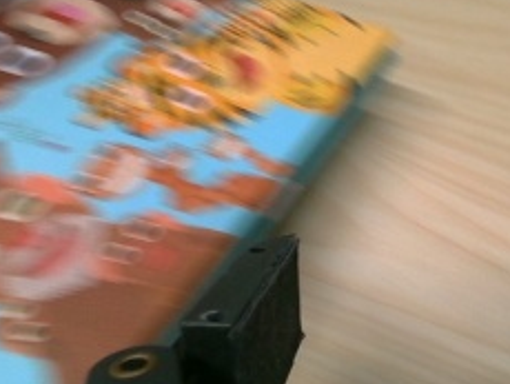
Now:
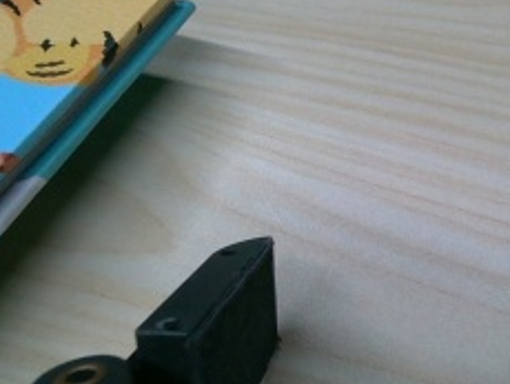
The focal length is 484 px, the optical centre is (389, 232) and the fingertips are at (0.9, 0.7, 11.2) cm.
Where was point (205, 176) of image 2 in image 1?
[394, 194]
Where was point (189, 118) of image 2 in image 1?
[380, 146]
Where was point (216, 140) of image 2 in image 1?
[402, 166]
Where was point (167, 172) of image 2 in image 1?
[363, 189]
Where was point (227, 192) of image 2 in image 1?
[412, 209]
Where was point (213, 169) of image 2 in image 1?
[400, 189]
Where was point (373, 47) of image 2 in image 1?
out of view
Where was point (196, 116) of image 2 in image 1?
[385, 144]
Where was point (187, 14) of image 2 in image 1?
[397, 65]
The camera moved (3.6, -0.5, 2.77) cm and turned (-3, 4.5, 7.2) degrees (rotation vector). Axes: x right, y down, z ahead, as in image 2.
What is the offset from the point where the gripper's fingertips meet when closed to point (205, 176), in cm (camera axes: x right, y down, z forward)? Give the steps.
In image 1: (394, 194)
Lens distortion: small
Corrected for the turn = (394, 194) rotated by (3, -4.5, -7.2) degrees = (349, 170)
Shift in x = 349 - 205 = 144 px
Pixels from centre = 349 - 389 = -40 px
Depth = (focal length * move right - pixels from centre * move ahead) / shift = (484 * 3.6 - (-40) * 2.77) / 144 = (1742.4 - (-110.8)) / 144 = 1853.2 / 144 = 12.9 cm
Right of the camera = (x - centre x) * depth / focal length = (205 - 389) * 12.9 / 484 = -4.9 cm
Down from the camera = (y - centre y) * depth / focal length = (176 - 232) * 12.9 / 484 = -1.5 cm
Offset = (right, down, depth) - fingertips = (-4.9, -1.5, 12.9) - (0.9, 0.7, 11.2) = (-5.8, -2.2, 1.7) cm
Would the fingertips close on that exact spot? no
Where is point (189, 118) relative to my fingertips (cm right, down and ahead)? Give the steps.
In image 1: (380, 146)
Lens distortion: small
Corrected for the turn = (380, 146) rotated by (3, -4.5, -7.2) degrees = (329, 123)
Shift in x = 329 - 189 = 140 px
Pixels from centre = 329 - 389 = -60 px
Depth = (focal length * move right - pixels from centre * move ahead) / shift = (484 * 3.6 - (-60) * 2.77) / 140 = (1742.4 - (-166.2)) / 140 = 1908.6 / 140 = 13.6 cm
Right of the camera = (x - centre x) * depth / focal length = (189 - 389) * 13.6 / 484 = -5.6 cm
Down from the camera = (y - centre y) * depth / focal length = (118 - 232) * 13.6 / 484 = -3.2 cm
Offset = (right, down, depth) - fingertips = (-5.6, -3.2, 13.6) - (0.9, 0.7, 11.2) = (-6.5, -3.9, 2.4) cm
Would the fingertips close on that exact spot? no
